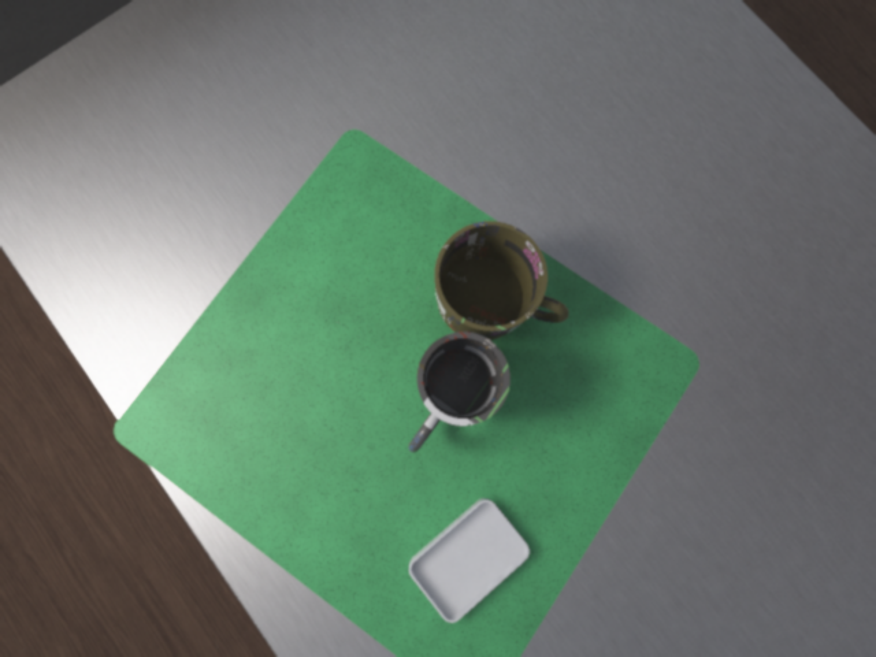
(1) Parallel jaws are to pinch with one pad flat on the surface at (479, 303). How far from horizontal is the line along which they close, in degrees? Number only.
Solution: 90
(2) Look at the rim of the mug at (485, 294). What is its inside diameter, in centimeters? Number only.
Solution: 8.6
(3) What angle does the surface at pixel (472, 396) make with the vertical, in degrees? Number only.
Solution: 90
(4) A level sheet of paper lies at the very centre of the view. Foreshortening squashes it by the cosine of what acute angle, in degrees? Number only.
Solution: 9
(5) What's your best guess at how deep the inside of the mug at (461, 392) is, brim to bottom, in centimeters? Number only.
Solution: 9.2
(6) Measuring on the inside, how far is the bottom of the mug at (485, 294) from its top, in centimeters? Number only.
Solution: 8.3
